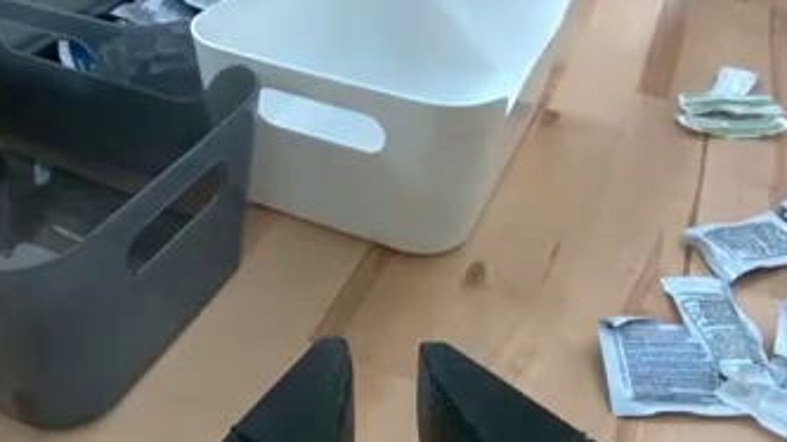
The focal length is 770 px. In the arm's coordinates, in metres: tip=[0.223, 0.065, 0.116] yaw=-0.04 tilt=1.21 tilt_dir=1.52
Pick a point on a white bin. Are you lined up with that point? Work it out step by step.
White bin: pixel (395, 55)
Where the gripper would land, going straight down: below the image
Error right in the image ≈ 0.038 m
Error up in the image ≈ 0.369 m
Image right, in the arm's axes = (cos(yaw), sin(yaw)) = (cos(-0.04), sin(-0.04)) = (0.999, -0.040)
Image up, in the arm's axes = (-sin(yaw), cos(yaw)) = (0.040, 0.999)
Move = error right × image right + error up × image up = 0.038 × (0.999, -0.040) + 0.369 × (0.040, 0.999) = (0.053, 0.367) m
Goal = tip + move = (0.223, 0.065) + (0.053, 0.367) = (0.276, 0.432) m
Length of the move = √(0.053² + 0.367²) = 0.371 m
Lined up (within 0.02 m)? 0.371 ≥ 0.02, so no
